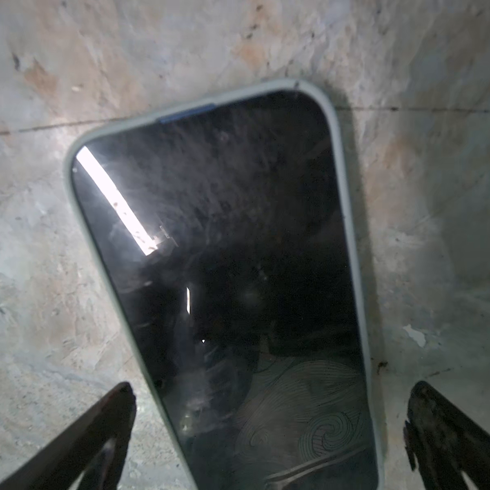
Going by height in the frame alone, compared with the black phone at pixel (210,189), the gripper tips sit lower.
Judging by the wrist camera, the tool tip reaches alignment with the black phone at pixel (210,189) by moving up.
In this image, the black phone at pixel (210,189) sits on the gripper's left.
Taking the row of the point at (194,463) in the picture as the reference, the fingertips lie above it.
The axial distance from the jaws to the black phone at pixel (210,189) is 1.0 cm.
